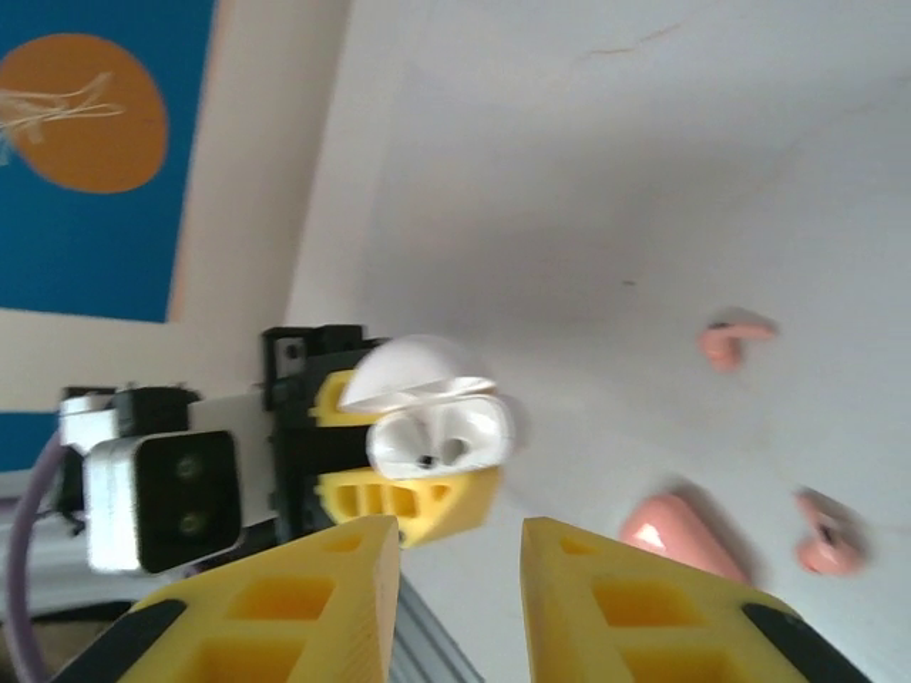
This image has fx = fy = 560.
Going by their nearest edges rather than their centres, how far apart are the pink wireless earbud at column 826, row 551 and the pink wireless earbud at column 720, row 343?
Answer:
approximately 0.058 m
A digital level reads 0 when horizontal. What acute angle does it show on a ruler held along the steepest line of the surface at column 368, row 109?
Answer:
approximately 0 deg
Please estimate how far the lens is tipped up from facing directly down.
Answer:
approximately 52 deg
